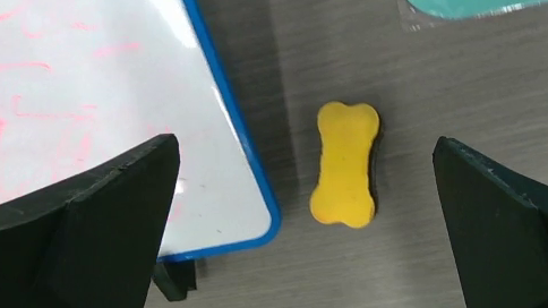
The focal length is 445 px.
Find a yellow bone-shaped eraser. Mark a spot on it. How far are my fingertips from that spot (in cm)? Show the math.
Where the fingertips would meet: at (303, 145), depth ≈ 14.9 cm
Yellow bone-shaped eraser: at (345, 164), depth ≈ 26.3 cm
Ahead = object depth - fingertip depth = 26.3 - 14.9 = 11.4 cm
Right of the fingertips ≈ 2.3 cm
Down from the fingertips ≈ 2.5 cm
Total distance = √(ahead² + right² + down²) = √(11.4² + 2.3² + 2.5²) = 11.9 cm
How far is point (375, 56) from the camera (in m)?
0.285
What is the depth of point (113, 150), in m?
0.249
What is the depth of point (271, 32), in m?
0.305
